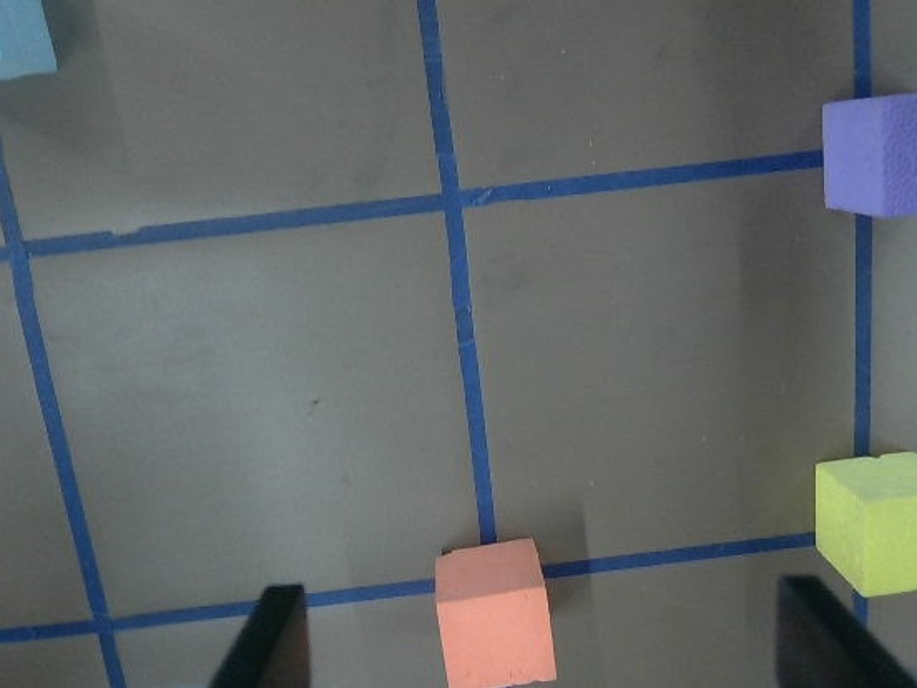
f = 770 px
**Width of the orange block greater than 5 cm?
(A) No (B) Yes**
B

